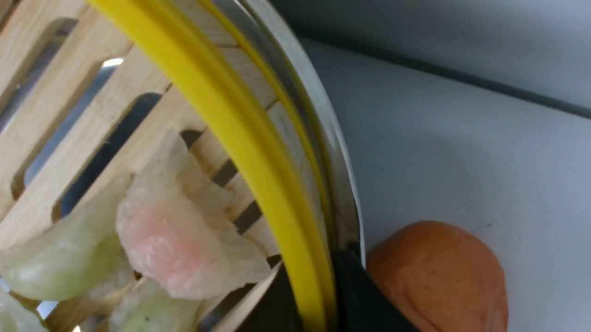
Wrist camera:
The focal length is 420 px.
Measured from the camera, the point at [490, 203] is 20 cm away.
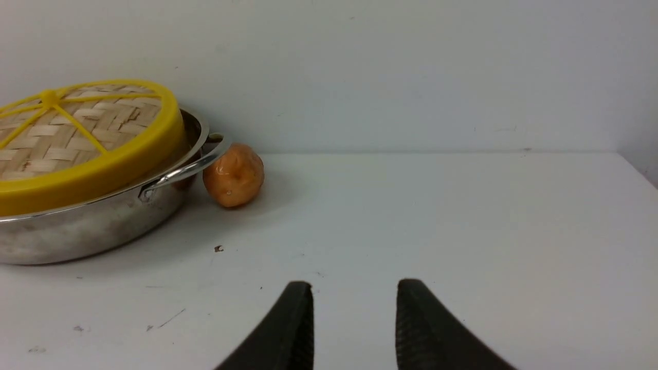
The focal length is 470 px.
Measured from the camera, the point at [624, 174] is 53 cm away.
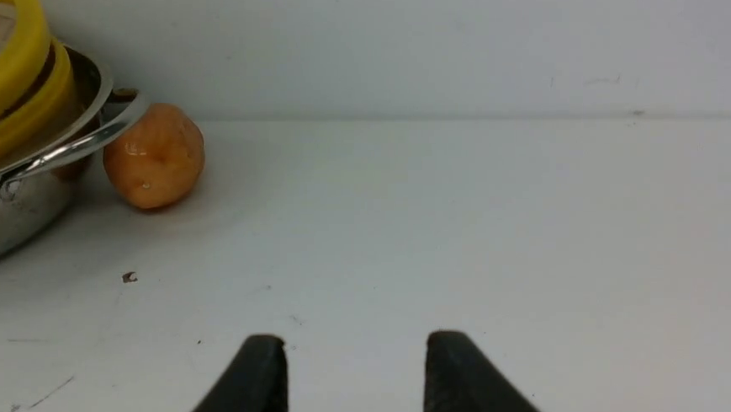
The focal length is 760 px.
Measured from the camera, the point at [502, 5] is 56 cm away.
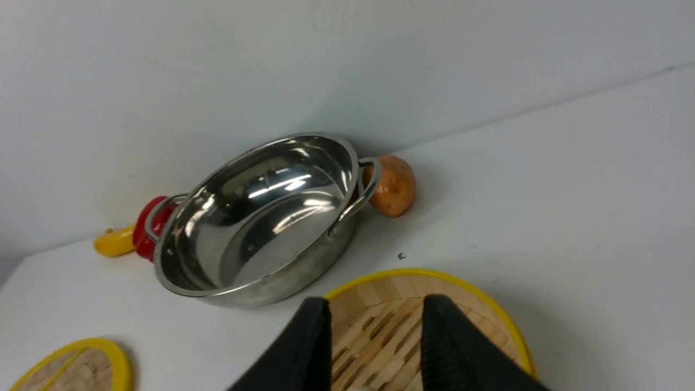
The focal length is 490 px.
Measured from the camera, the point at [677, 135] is 51 cm away.
